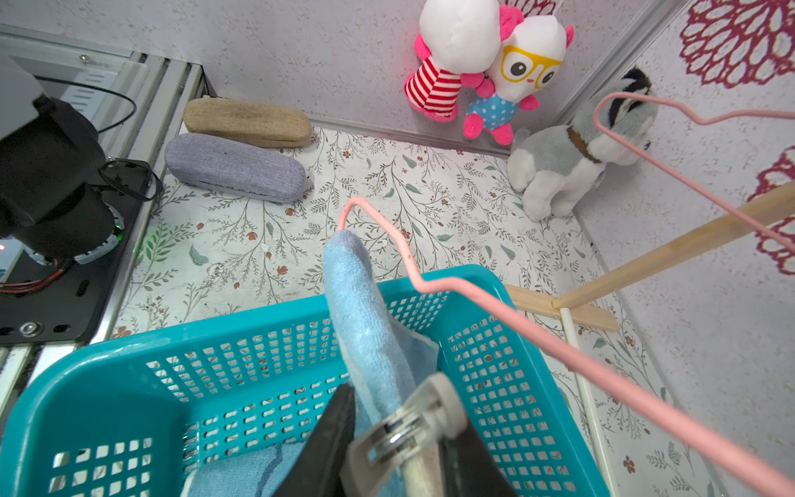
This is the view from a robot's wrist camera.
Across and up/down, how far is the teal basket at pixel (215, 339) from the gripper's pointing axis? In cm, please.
left by 12.7; down by 5.5
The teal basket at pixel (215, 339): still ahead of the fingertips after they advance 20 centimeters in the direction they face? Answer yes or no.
no
